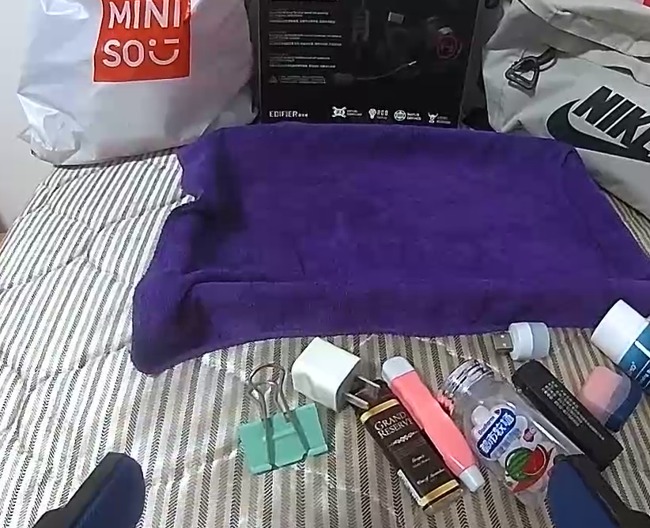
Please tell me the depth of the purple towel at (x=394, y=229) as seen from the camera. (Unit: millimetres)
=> 363 mm.
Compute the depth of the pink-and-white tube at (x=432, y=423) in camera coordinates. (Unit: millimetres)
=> 236 mm.
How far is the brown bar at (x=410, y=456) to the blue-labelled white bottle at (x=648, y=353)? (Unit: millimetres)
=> 163 mm.
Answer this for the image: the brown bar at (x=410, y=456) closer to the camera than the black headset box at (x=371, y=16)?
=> Yes.
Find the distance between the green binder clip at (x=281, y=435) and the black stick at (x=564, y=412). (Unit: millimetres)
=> 156 mm.
